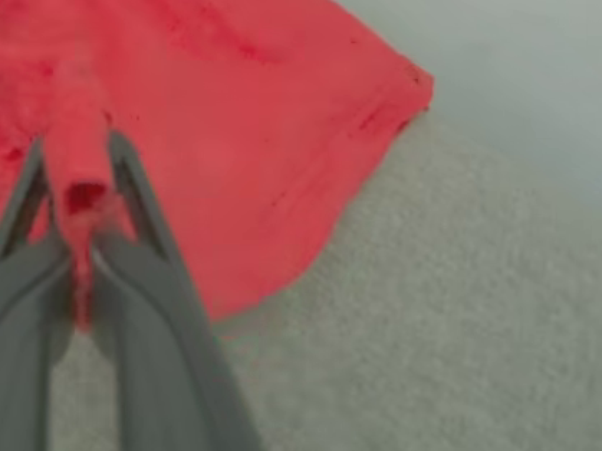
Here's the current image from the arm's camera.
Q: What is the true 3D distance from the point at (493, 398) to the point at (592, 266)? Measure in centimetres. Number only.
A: 8
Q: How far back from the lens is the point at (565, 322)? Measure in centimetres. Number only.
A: 27
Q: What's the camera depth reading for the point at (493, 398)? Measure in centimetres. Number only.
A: 24
